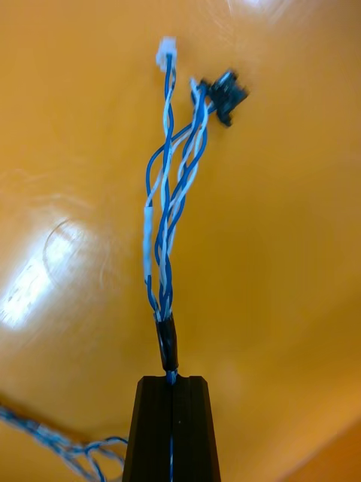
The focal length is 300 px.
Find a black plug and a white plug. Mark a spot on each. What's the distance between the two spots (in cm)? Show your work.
Black plug: at (226, 95), depth ≈ 9.2 cm
White plug: at (167, 53), depth ≈ 9.1 cm
Offset across the image ≈ 2.2 cm
Depth offset = 9.2 - 9.1 = 0.1 cm
Total distance = √(offset across the image² + depth offset²) = √(2.2² + 0.1²) = 2.2 cm
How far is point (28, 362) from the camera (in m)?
0.126
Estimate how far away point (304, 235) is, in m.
0.107
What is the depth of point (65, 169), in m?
0.102
